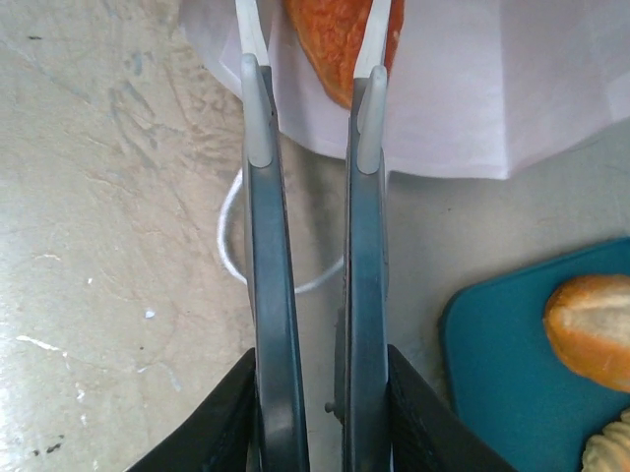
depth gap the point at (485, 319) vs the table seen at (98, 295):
9.7cm
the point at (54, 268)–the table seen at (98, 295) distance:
2.5cm
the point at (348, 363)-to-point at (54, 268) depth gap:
11.7cm
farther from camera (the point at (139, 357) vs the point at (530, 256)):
The point at (530, 256)
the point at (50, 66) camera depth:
20.0cm
